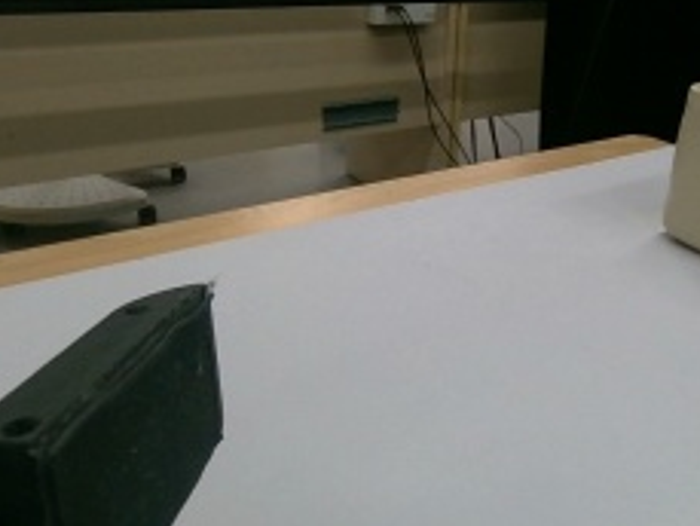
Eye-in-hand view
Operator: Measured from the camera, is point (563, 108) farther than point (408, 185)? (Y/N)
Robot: Y
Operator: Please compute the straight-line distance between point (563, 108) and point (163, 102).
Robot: roughly 0.89m
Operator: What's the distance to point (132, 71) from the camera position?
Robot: roughly 1.40m
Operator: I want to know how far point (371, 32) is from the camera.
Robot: roughly 1.58m
